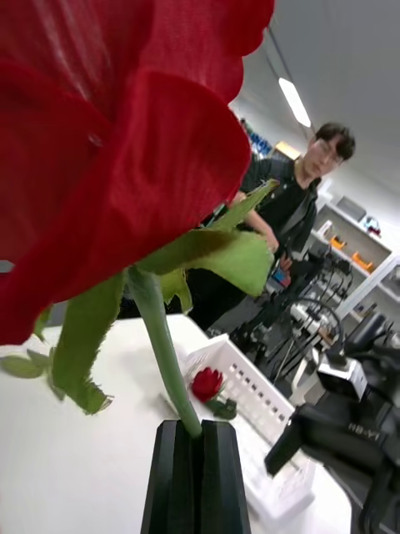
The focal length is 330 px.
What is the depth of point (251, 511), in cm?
62.0
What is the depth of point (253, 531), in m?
0.588
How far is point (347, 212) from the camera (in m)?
5.213
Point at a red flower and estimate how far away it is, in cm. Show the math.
Location: (206, 385)
Endpoints: (199, 399), (213, 371)
Size in the image = √((213 - 199)² + (399 - 371)²) = 31 px
Actual size ≈ 7.3 cm
Depth = focal length · actual size / size in the image = 330 · 7.3 / 31 = 77.7 cm
